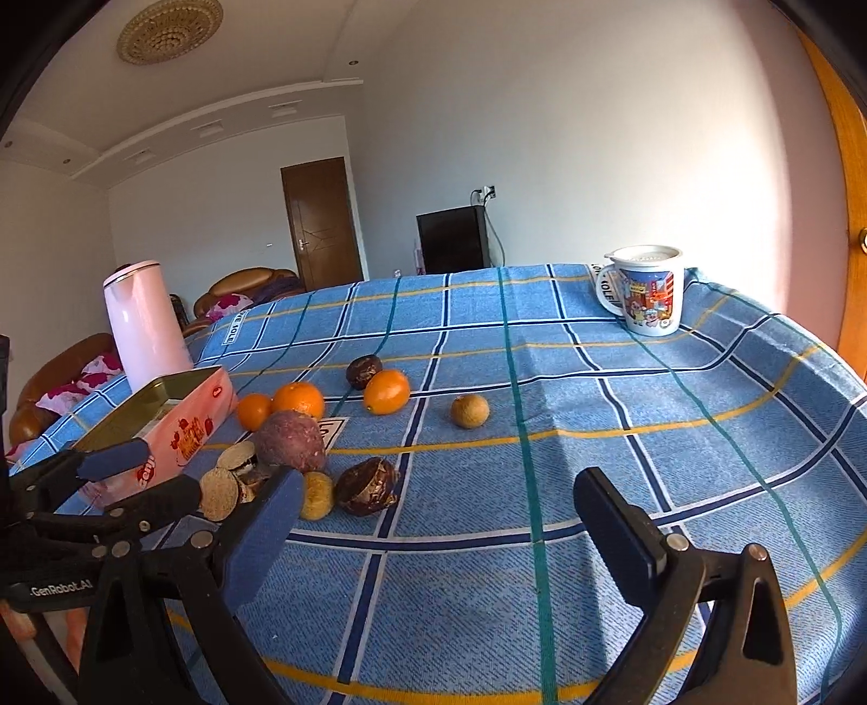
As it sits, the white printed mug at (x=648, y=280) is 9.2 cm tall.
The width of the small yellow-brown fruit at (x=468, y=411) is 2.8 cm.
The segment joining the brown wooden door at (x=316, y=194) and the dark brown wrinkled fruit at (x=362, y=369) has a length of 448.9 cm.
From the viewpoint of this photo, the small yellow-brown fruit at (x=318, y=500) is 16.6 cm away.
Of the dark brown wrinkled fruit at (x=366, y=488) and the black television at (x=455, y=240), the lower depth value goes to the dark brown wrinkled fruit.
